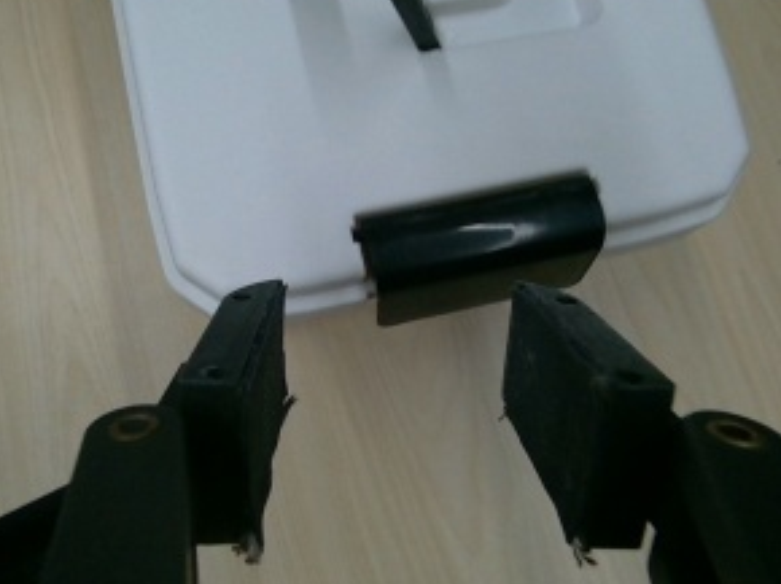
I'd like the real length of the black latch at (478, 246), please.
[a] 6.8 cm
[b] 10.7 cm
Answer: a
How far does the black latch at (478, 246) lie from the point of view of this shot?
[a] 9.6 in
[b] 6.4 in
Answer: b
